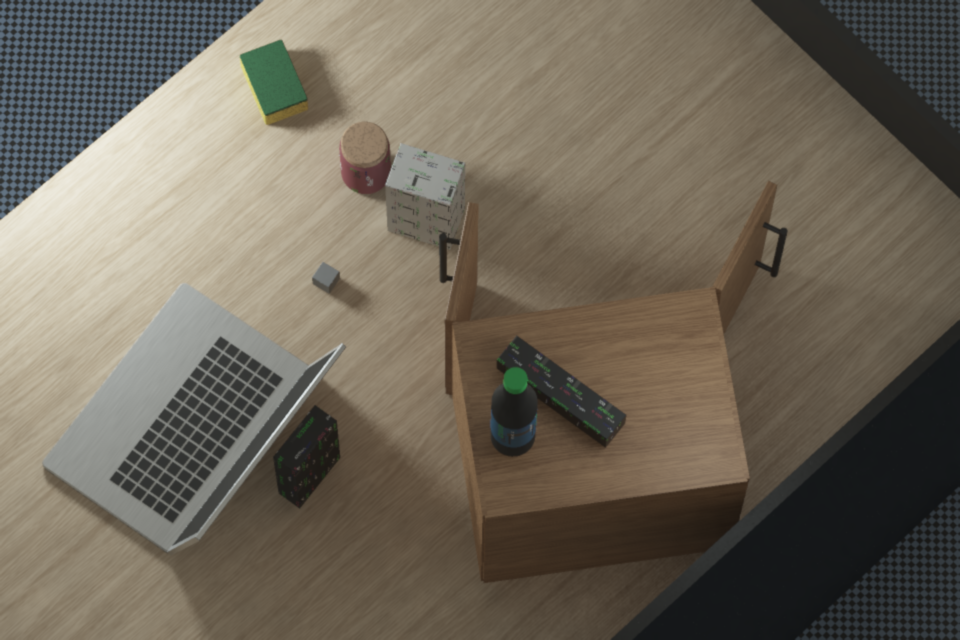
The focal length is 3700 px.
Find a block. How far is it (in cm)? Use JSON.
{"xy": [326, 277], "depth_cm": 530.2}
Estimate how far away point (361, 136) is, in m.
5.286
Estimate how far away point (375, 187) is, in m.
5.354
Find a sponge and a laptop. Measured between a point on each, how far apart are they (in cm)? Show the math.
Sponge: pixel (273, 82), depth ~ 539.3 cm
Laptop: pixel (183, 420), depth ~ 524.4 cm
Difference in the image plane ~ 50.3 cm
Depth difference = 539.3 - 524.4 = 14.9 cm
Straight-line distance = sqrt(difference in the image plane**2 + depth difference**2) = sqrt(50.3**2 + 14.9**2) = 52.5 cm
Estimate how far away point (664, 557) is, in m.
5.191
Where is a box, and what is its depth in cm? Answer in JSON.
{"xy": [307, 456], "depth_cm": 506.2}
